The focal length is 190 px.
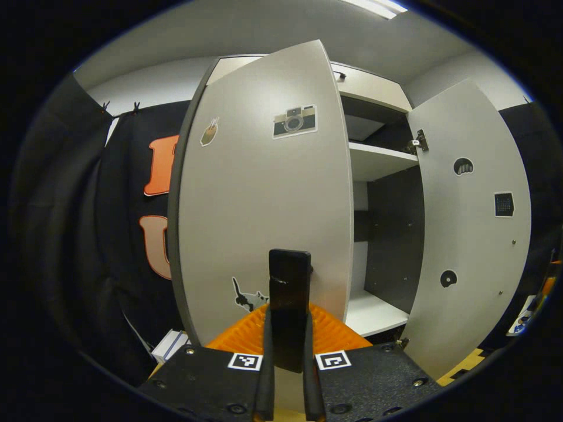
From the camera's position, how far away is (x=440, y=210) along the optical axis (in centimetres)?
21.6

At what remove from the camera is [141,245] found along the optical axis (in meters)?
0.527

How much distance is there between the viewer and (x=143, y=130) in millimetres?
535

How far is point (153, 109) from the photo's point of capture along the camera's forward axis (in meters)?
0.545

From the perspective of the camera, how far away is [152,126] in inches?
21.38

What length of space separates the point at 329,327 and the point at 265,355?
45mm

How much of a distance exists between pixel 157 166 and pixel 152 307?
61.3 cm

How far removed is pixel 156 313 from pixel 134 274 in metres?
0.198

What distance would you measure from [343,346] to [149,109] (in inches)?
37.71

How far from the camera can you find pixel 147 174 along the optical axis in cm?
54.4

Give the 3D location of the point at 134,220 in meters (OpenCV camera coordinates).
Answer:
(-0.531, 0.036, 0.525)

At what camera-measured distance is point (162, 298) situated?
0.526 metres

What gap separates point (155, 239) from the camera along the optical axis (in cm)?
54.0

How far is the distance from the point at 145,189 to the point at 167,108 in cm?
39.6

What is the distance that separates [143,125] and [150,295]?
0.762 meters

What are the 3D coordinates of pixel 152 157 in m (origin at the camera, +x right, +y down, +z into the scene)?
(-0.475, -0.224, 0.548)

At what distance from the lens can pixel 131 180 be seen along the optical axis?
0.529 m

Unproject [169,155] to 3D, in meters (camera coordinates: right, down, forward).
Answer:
(-0.401, -0.229, 0.560)
